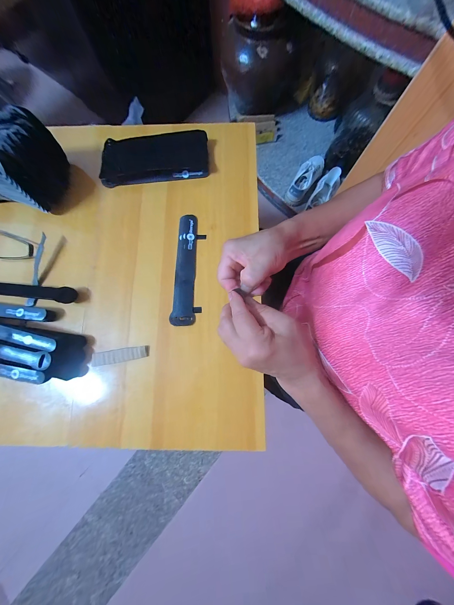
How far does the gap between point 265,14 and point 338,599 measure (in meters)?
2.059

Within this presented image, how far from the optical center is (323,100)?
86.9cm

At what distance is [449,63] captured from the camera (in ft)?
1.028

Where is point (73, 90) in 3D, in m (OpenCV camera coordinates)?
(-0.829, -1.148, 1.083)

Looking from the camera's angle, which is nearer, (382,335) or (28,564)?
(382,335)

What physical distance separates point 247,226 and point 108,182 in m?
0.273

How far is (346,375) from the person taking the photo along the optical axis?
18.9cm

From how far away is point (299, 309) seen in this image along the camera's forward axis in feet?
1.072

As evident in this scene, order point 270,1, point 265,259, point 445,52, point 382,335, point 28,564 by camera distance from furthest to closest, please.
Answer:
point 28,564
point 270,1
point 445,52
point 265,259
point 382,335

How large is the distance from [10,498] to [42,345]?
1089 mm

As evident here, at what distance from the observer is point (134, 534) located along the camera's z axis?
2.258 ft

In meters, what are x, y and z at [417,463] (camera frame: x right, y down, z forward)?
(0.150, 0.127, 0.158)

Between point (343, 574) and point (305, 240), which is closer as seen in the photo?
point (305, 240)

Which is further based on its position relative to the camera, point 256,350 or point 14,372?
point 14,372

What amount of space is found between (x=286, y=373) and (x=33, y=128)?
52.8 centimetres

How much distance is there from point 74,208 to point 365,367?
20.50 inches

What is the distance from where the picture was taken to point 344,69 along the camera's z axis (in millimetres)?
793

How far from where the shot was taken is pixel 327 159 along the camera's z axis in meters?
0.808

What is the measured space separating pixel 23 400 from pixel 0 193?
357mm

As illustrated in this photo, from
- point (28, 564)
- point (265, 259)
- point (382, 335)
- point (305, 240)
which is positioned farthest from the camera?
point (28, 564)

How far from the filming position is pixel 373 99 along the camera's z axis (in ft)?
1.989

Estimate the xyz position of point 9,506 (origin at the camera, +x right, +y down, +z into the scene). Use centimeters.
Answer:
(-87.1, 82.0, 80.3)

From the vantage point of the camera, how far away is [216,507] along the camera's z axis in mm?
1178
